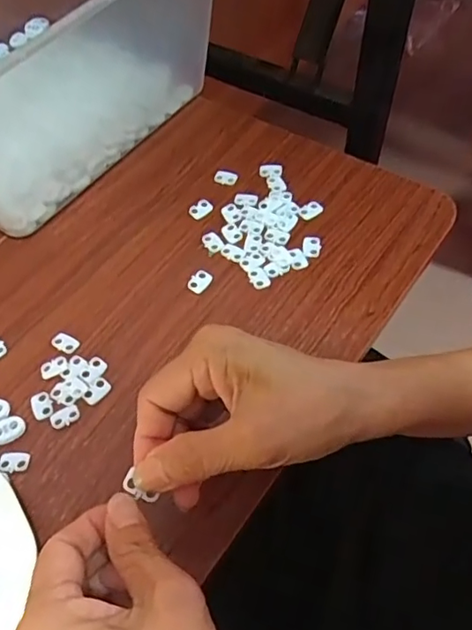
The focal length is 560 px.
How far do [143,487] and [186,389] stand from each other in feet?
0.17

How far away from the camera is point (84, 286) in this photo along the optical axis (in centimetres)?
41.1

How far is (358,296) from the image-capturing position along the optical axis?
1.314 feet

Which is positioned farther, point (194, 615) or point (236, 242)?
point (236, 242)

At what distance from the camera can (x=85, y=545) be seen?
0.24 meters

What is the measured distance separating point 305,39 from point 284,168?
0.671 feet

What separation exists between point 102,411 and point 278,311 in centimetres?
13.9

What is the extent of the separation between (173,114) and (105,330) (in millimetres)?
231

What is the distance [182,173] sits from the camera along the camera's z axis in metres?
0.47

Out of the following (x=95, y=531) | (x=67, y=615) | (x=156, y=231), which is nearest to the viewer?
(x=67, y=615)

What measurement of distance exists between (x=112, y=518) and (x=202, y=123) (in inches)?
14.45

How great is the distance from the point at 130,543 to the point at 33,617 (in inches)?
1.86

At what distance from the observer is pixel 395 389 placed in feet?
0.89

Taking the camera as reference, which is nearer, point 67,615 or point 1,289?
point 67,615

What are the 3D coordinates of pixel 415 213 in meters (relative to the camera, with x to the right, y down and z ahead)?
(0.137, -0.077, 0.440)

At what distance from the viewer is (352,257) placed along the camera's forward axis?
420mm

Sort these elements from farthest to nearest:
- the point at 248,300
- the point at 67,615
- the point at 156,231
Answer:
the point at 156,231 > the point at 248,300 > the point at 67,615

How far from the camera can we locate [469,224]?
1.15 meters

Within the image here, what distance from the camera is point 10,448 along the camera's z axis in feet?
1.11

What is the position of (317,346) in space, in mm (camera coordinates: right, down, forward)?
(54, 21, 379)

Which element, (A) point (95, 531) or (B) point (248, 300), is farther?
(B) point (248, 300)

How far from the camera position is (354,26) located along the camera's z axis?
1566 millimetres

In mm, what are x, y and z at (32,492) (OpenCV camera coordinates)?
(-124, 108, 328)
